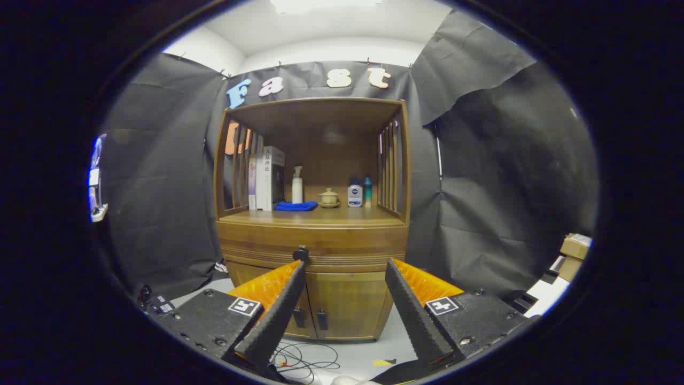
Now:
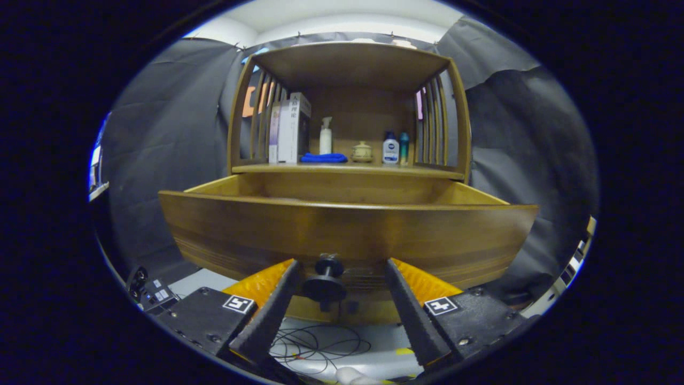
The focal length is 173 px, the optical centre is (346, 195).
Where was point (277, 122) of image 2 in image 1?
[254, 173]
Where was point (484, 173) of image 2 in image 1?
[453, 203]
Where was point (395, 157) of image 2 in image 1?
[359, 201]
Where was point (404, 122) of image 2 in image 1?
[368, 164]
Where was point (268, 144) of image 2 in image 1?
[247, 193]
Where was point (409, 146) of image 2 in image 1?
[372, 189]
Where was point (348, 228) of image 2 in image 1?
hidden
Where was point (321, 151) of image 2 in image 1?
[294, 199]
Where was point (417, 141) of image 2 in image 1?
[379, 184]
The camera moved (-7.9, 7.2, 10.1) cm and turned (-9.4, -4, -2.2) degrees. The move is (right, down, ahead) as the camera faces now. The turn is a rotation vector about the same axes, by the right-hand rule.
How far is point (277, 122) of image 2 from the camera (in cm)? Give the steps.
In image 1: (254, 173)
Lens distortion: too large to triangulate
Estimated depth ≈ 47.5 cm
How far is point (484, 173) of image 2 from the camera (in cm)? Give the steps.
In image 1: (453, 203)
Lens distortion: too large to triangulate
Estimated depth ≈ 70.4 cm
